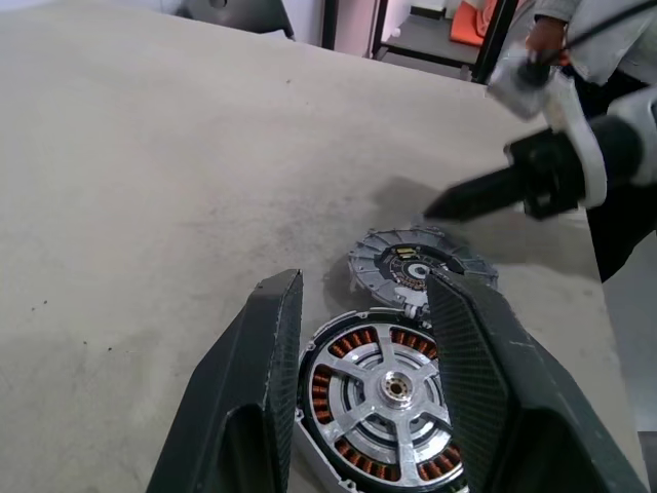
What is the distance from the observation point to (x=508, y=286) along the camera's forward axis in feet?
0.857

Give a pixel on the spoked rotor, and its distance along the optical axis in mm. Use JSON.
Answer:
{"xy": [395, 386], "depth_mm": 174}

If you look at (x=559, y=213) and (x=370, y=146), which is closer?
(x=559, y=213)

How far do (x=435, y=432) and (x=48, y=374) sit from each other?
18.4cm

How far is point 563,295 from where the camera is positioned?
0.259m

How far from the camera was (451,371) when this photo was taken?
0.290 feet

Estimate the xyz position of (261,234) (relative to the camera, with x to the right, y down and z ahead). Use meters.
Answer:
(-0.048, -0.010, 0.286)

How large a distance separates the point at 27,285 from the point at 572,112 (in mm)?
344

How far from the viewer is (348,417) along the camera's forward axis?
0.539ft

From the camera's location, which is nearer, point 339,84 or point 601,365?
point 601,365

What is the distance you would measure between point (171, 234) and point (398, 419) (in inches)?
7.67

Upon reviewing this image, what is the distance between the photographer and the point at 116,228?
10.84 inches

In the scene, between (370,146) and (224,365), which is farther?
(370,146)

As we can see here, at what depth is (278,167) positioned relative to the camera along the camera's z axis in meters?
0.351

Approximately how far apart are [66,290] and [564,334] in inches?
11.59

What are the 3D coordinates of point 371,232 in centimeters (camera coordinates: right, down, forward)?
(2.8, -1.1, 26.7)

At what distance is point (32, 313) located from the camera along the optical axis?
0.715 feet

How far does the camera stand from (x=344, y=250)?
0.281 meters
